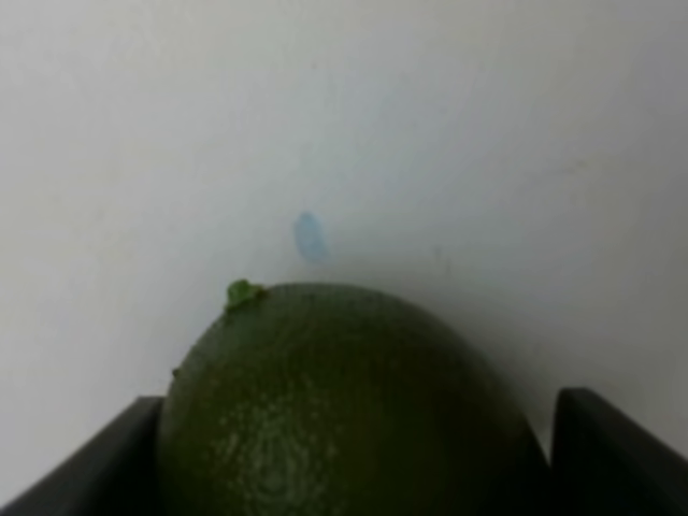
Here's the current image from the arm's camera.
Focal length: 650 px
What's the z-distance of the point at (x=171, y=446) from the camera?
A. 9.7 cm B. 4.9 cm
-> A
What's the z-distance of the point at (x=151, y=282) from the camera?
A. 24.8 cm B. 13.9 cm
-> B
What's the z-distance of the point at (x=157, y=105) from the camera?
A. 2.5 cm B. 13.0 cm C. 7.5 cm D. 4.3 cm
-> B
